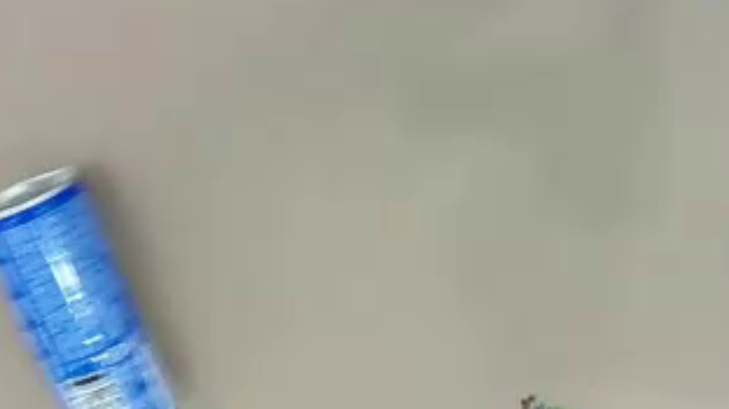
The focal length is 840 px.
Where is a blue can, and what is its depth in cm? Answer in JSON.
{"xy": [38, 225], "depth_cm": 35.8}
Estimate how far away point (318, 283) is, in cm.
40.2
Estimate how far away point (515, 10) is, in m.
0.341
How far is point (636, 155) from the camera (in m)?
0.357
